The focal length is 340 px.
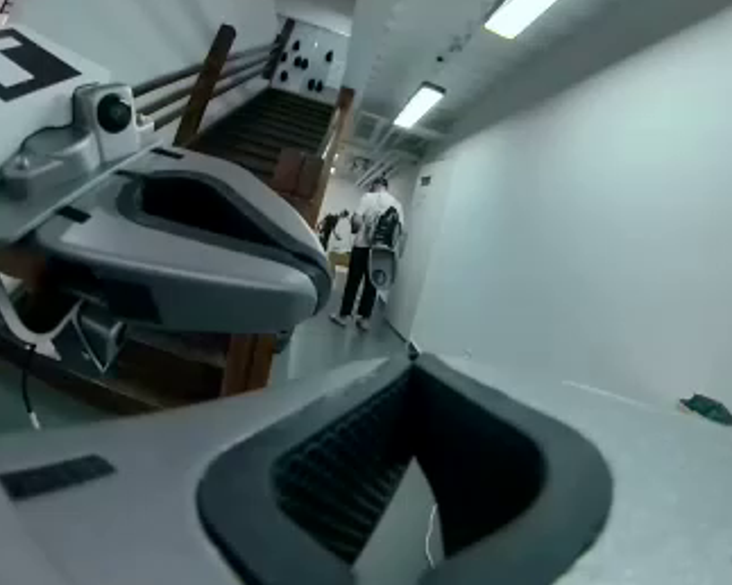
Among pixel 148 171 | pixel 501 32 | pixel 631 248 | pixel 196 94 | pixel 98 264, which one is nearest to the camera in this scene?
pixel 98 264

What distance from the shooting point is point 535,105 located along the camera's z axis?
1903 mm

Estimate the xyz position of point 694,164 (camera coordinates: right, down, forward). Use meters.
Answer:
(1.141, -0.369, 0.809)

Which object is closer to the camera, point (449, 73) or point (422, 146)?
point (449, 73)

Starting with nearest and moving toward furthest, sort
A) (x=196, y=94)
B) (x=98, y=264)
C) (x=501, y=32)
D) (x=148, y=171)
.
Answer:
(x=98, y=264) → (x=148, y=171) → (x=501, y=32) → (x=196, y=94)

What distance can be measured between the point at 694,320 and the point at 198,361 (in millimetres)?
1987

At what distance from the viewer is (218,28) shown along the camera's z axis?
2.789 metres

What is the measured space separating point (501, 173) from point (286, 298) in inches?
101.88

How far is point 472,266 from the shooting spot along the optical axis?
2.629m

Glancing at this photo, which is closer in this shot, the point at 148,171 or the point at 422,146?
the point at 148,171

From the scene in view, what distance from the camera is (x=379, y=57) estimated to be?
8.688 ft

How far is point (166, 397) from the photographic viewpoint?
1553 millimetres

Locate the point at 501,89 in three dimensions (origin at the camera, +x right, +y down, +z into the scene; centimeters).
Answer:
(118.7, -173.5, 245.8)

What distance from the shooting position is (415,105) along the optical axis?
278.2cm

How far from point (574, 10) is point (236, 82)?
159.06 inches

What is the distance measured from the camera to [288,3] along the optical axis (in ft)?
14.265

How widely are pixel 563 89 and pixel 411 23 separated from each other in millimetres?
1242

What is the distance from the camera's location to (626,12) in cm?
102.6

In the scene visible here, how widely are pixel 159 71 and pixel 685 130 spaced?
3.479m

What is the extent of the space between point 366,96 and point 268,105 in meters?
1.762

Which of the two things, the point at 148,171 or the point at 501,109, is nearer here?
the point at 148,171

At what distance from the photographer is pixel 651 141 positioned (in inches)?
39.18

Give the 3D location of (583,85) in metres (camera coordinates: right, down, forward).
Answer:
(1.207, -1.090, 1.406)
